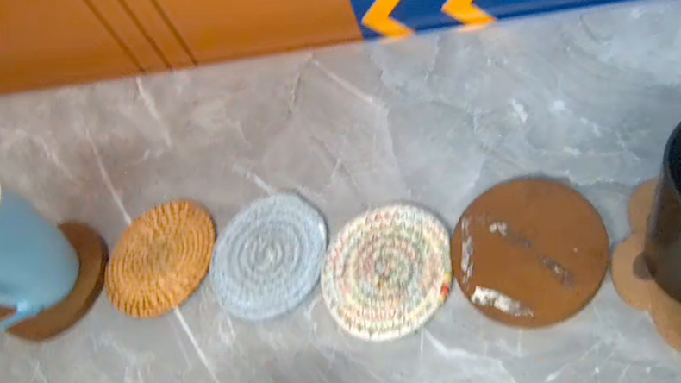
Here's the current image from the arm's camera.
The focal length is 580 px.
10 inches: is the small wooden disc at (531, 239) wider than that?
nope

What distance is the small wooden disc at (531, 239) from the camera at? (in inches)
16.4

